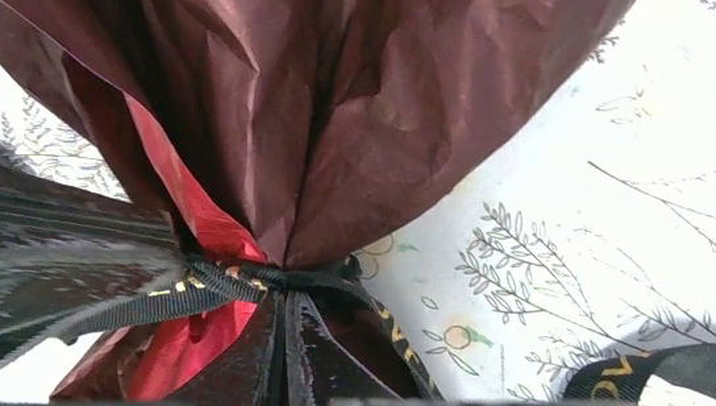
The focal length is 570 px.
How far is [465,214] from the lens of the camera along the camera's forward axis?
19.3cm

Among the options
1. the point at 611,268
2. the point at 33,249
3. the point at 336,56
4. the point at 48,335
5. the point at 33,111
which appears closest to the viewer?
the point at 33,249

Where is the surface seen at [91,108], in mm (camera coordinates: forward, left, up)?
(146, 71, 25)

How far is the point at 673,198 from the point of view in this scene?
179 millimetres

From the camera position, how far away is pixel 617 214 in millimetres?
182

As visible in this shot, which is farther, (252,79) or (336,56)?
(336,56)

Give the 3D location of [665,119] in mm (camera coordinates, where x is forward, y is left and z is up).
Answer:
(179, -89, 24)

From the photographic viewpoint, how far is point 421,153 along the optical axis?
0.143 meters

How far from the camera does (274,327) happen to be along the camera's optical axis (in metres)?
0.113

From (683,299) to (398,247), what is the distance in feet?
0.282

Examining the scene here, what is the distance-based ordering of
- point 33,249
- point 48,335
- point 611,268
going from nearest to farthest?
point 33,249, point 48,335, point 611,268

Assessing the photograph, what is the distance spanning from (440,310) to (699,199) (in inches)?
3.24

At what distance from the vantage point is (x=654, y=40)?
17.9 cm

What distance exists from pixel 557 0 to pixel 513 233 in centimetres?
7.7

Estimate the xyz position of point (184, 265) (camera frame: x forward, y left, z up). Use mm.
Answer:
(135, 43, -15)

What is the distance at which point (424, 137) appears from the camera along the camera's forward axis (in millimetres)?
142

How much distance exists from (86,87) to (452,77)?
9.5cm

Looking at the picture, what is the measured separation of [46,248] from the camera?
0.107m

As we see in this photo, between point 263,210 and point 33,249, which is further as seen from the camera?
point 263,210

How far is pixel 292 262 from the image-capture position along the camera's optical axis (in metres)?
0.144

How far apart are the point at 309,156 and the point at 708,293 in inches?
4.94

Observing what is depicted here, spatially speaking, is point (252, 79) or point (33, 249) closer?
point (33, 249)
